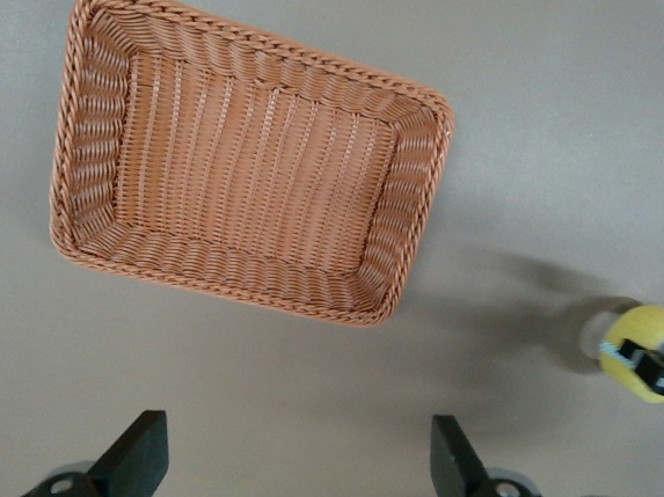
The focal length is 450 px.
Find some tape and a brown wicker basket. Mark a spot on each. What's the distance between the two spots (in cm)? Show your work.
Tape: pixel (643, 340), depth ≈ 52.4 cm
Brown wicker basket: pixel (71, 160), depth ≈ 39.5 cm
Gap across the image ≈ 62.6 cm
Depth gap = 52.4 - 39.5 = 12.9 cm
Distance = √(gap across the image² + depth gap²) = √(62.6² + 12.9²) = 63.9 cm
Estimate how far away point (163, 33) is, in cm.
39.6
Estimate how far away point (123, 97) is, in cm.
42.9
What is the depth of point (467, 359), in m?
0.581
